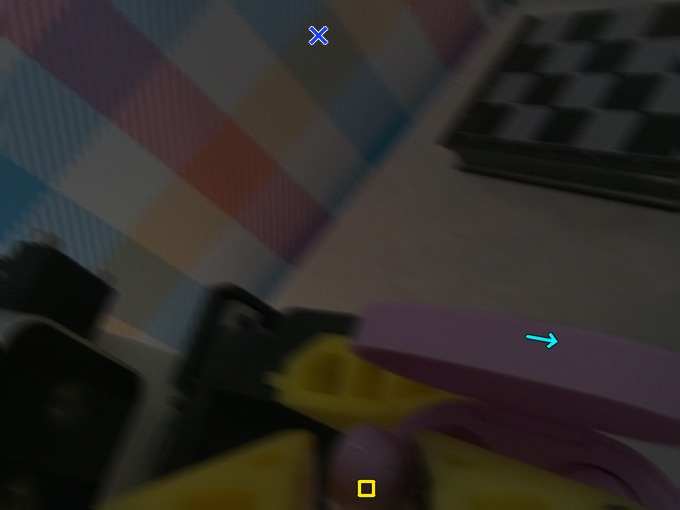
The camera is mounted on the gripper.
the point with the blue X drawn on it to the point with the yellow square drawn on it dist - 60 centimeters
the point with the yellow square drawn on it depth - 8 centimeters
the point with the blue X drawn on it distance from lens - 60 centimeters
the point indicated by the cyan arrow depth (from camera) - 6 centimeters
